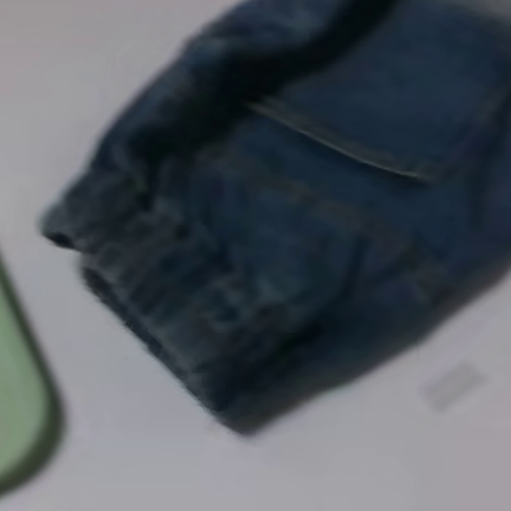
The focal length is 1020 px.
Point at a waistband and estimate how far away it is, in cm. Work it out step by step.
Pixel: (168, 281)
Opposite edges: (133, 328), (218, 242)
Size in pixels = √((218 − 133)² + (328 − 242)²) = 121 px
Real size ≈ 5.4 cm
Depth = focal length × real size / size in pixels = 1020 × 5.4 / 121 = 45.5 cm
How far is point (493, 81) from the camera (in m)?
0.498
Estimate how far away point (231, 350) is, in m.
0.424
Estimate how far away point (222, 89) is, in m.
0.482
